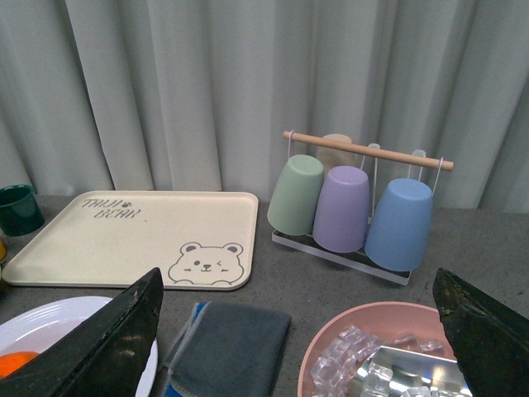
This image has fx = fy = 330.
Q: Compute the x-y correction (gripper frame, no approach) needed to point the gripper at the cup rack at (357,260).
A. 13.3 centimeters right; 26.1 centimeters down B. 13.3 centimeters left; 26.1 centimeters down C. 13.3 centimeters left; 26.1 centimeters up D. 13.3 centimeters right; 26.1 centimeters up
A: A
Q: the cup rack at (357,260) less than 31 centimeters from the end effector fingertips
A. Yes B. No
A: B
